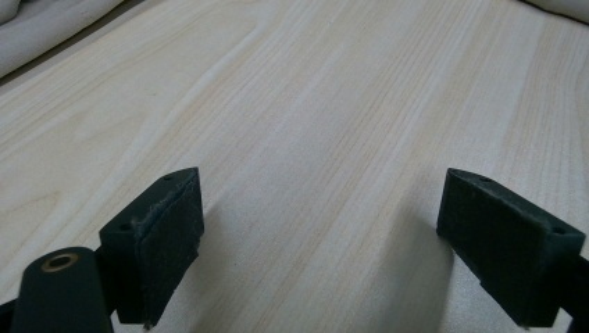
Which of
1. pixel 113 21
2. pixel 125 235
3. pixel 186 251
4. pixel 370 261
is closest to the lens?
pixel 125 235

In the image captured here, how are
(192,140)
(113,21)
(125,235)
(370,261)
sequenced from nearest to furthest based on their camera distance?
(125,235) < (370,261) < (192,140) < (113,21)

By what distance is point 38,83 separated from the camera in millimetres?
134

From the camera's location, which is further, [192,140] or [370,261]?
[192,140]

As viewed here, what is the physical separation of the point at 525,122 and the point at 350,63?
79 millimetres

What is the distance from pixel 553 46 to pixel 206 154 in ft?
0.567

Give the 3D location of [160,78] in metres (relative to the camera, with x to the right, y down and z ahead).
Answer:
(-0.061, -0.040, 0.136)

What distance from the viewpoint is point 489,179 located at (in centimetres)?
8.1

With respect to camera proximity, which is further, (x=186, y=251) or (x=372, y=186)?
(x=372, y=186)

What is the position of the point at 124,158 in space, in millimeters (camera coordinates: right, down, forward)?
(-66, -3, 117)

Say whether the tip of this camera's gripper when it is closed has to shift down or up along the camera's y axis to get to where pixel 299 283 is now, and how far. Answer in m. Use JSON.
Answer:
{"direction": "down", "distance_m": 0.030}

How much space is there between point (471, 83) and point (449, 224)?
0.082 meters

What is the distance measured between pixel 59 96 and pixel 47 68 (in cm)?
2.0

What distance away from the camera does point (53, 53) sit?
143mm

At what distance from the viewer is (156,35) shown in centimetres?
14.9

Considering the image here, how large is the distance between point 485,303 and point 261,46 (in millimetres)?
137

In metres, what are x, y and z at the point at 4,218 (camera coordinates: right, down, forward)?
(-0.101, 0.018, 0.105)

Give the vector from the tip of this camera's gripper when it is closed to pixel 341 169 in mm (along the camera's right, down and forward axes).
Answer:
(8, -6, 1)

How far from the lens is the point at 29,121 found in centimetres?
12.4

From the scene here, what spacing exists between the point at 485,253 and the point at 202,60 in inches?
5.27

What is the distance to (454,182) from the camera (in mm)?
83

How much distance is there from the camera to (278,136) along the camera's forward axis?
0.122m

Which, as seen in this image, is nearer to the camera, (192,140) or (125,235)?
(125,235)

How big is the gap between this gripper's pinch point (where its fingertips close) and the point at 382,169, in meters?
0.025

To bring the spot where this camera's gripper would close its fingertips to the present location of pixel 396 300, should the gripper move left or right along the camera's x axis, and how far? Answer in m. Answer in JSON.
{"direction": "right", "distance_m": 0.022}

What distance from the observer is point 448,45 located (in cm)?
14.8

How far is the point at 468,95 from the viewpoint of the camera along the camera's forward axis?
0.133 m
